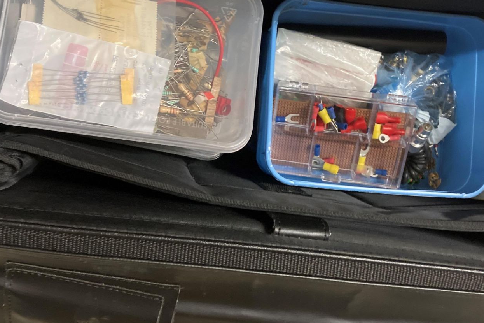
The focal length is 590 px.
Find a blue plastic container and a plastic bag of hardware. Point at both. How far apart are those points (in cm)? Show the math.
Blue plastic container: pixel (465, 78), depth ≈ 44.5 cm
Plastic bag of hardware: pixel (84, 78), depth ≈ 35.7 cm
Offset in the image plane ≈ 26.3 cm
Depth offset = 44.5 - 35.7 = 8.8 cm
Distance = √(offset in the image plane² + depth offset²) = √(26.3² + 8.8²) = 27.7 cm
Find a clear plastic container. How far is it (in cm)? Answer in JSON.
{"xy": [123, 53], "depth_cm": 36.3}
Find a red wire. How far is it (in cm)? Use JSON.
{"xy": [210, 21], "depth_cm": 39.0}
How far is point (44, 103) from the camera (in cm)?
34.9
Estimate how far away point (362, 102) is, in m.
0.427
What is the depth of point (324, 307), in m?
0.337
